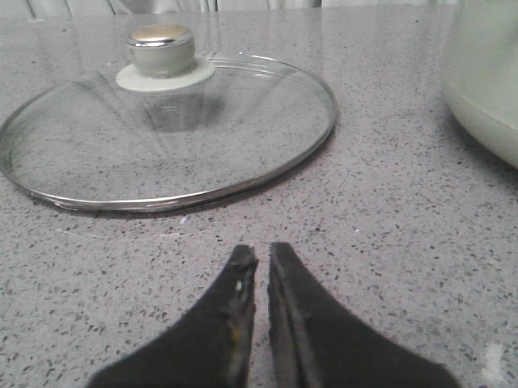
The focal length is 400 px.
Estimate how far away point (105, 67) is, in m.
0.412
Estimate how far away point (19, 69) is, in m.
0.424
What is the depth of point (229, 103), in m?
0.325
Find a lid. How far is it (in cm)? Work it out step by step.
Pixel: (170, 129)
Endpoints: (8, 118), (335, 118)
Apparent size = 335 - 8 = 327 px
True size ≈ 25.4 cm
Distance = focal length · true size / apparent size = 400 · 25.4 / 327 = 31.1 cm
